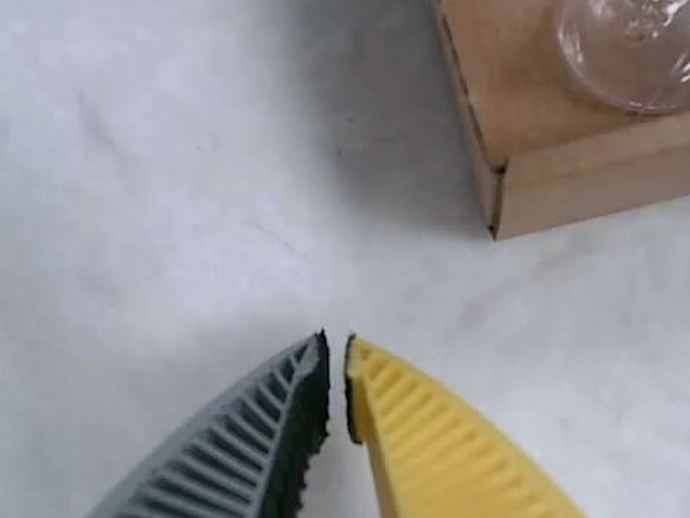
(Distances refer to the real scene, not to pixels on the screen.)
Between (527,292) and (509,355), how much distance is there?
0.053 ft

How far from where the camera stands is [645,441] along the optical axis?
0.489 ft

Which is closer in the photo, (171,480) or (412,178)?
(171,480)

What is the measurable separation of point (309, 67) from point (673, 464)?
137 millimetres

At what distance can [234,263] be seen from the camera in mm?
178

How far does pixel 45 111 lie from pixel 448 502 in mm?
166

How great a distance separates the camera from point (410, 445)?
0.337 feet

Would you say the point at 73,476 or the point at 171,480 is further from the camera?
the point at 73,476

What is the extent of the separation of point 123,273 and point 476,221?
9.7cm

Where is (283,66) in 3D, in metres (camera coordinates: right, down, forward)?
(-0.018, -0.055, 0.189)

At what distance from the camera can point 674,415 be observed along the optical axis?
5.86 inches

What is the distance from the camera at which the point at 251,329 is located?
17.3 cm

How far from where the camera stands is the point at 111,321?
7.14 inches

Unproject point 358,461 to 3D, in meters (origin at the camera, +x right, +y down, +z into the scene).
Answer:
(0.003, 0.050, 0.165)

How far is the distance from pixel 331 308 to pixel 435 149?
0.05 meters

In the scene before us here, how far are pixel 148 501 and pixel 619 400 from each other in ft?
0.36

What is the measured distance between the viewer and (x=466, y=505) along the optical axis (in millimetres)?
90

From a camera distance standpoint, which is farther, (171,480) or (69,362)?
(69,362)

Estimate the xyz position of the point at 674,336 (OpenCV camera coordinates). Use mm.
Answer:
(77, 18, 152)

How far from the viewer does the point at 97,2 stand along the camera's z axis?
20.2 centimetres

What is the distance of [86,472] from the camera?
0.575ft
